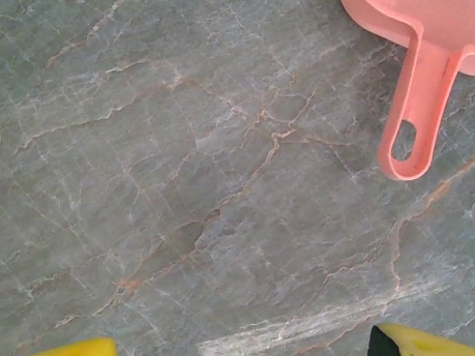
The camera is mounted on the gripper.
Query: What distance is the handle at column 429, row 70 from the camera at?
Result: 21.4 cm
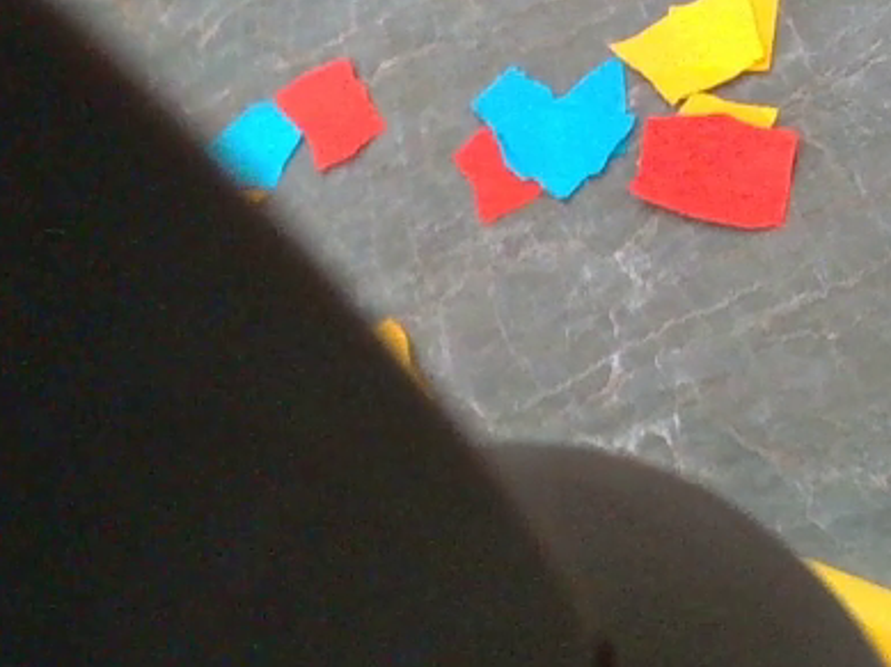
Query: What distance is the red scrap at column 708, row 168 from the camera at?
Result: 35.6 cm
